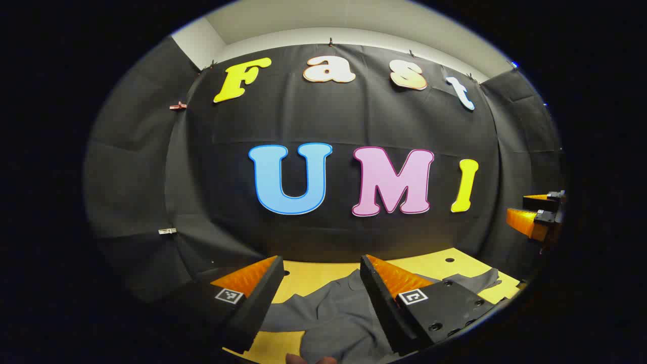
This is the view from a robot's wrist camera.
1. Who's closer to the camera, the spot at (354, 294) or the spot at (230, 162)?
spot at (354, 294)
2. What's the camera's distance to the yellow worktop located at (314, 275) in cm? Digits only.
62.5
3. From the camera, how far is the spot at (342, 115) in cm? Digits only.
58.7
